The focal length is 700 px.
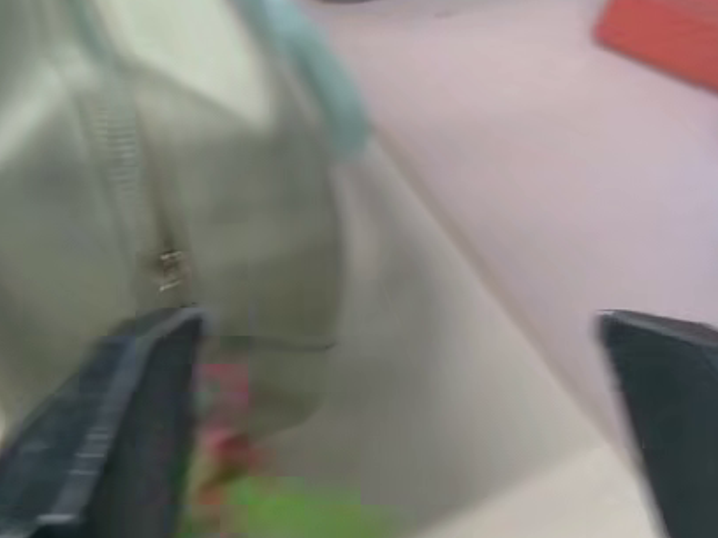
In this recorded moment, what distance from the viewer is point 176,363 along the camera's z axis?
0.087 m

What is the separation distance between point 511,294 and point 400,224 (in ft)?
0.206

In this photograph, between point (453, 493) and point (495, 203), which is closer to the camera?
point (453, 493)

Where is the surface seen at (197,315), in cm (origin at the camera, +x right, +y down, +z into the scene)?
(-2.3, 0.7, 9.9)

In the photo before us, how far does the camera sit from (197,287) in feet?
0.484

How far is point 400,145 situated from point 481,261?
7.8 centimetres

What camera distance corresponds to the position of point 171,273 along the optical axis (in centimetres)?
14.3

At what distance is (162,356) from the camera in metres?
0.082

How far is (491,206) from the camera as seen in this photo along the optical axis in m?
0.345

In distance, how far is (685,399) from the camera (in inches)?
3.25

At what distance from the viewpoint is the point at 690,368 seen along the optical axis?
8.2cm

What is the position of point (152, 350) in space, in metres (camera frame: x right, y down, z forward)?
(-0.024, 0.009, 0.080)

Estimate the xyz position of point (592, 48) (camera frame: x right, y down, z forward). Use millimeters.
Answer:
(150, -142, 443)

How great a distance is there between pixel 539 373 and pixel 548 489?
52mm

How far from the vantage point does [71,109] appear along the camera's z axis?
0.130 metres

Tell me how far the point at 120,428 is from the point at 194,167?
0.258 ft

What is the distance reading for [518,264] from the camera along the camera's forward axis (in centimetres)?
32.4
